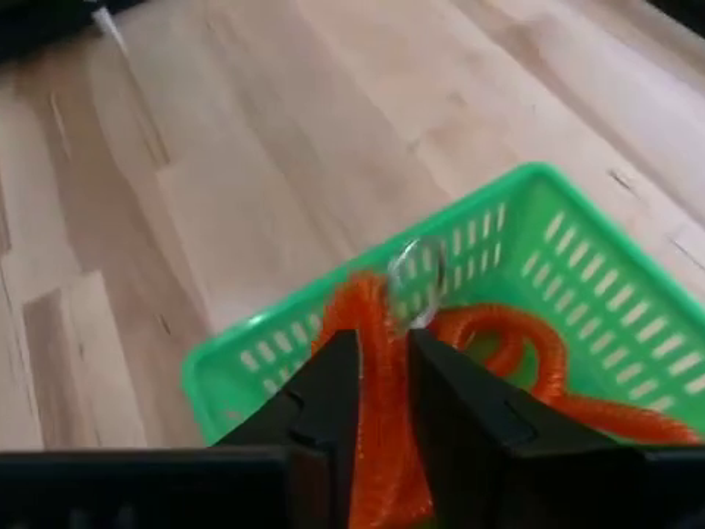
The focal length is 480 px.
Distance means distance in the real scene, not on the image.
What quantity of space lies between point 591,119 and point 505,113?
0.146ft

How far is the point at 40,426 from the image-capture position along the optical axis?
0.21 meters

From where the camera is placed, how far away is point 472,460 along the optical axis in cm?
6.9

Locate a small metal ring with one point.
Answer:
[416, 279]

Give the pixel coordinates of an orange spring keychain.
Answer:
[370, 318]

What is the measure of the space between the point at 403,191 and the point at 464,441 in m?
0.19

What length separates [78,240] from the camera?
26.0 cm

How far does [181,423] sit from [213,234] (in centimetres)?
9.7

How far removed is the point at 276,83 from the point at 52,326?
19.1 centimetres

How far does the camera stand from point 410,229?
17.2 centimetres

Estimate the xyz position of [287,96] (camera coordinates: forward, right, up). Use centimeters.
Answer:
(29.5, -4.1, 10.4)

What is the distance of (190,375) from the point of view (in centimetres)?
15.2

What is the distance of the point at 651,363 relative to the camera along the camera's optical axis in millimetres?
168

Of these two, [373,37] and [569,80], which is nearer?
[569,80]

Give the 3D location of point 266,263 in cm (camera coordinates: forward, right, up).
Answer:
(23.9, -4.3, 0.0)

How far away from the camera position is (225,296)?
23.2 centimetres

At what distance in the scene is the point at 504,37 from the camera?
300 millimetres

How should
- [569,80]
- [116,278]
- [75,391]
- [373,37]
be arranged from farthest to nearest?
[373,37] → [569,80] → [116,278] → [75,391]

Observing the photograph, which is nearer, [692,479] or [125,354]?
[692,479]
